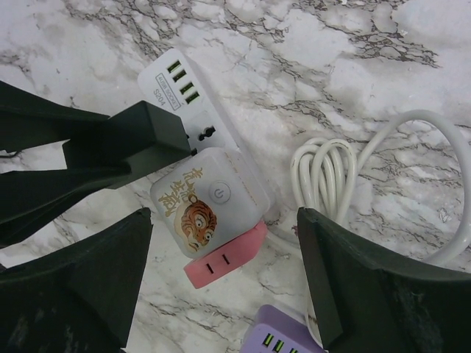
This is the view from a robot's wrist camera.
Question: From the wrist camera's view, on which side of the gripper, left or right, could another object sit while sharing the white power strip's side?
Answer: Left

Question: Ranked by vertical place in the image, with rank 1 nearest the top edge, which of the white power strip or the adapter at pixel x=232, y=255 has the lower-numbered rank?
Answer: The white power strip

